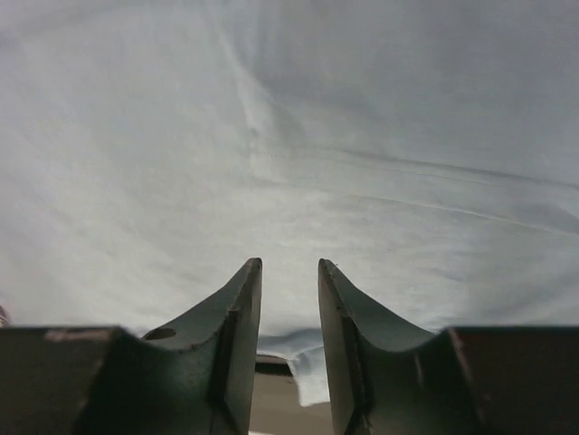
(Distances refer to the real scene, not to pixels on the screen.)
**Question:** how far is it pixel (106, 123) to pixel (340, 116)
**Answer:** 15.9 cm

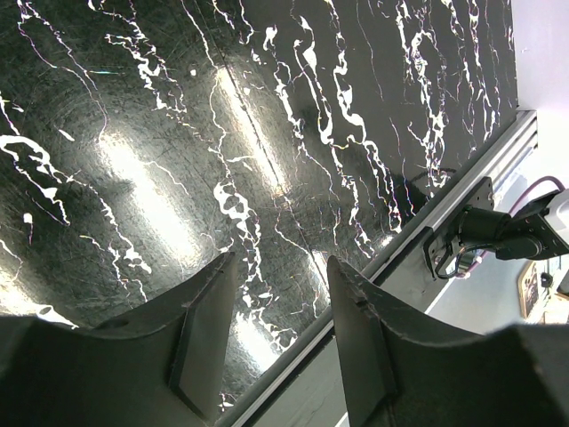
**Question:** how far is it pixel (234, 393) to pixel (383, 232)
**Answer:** 26.0 cm

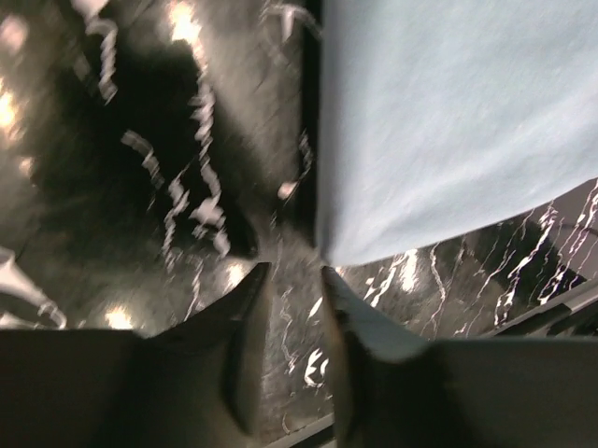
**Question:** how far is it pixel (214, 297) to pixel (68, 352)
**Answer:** 12.5 cm

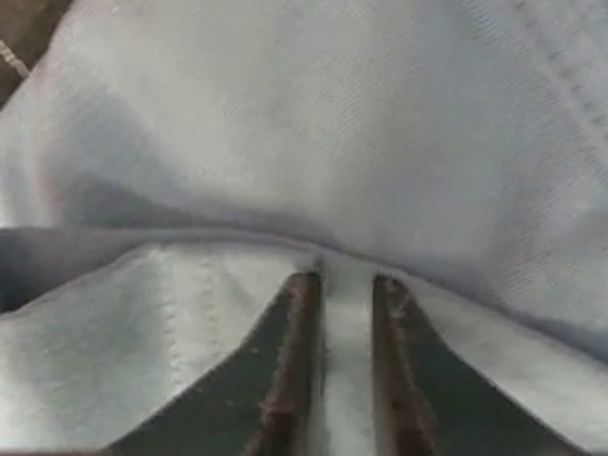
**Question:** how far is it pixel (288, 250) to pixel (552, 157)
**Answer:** 4.4 cm

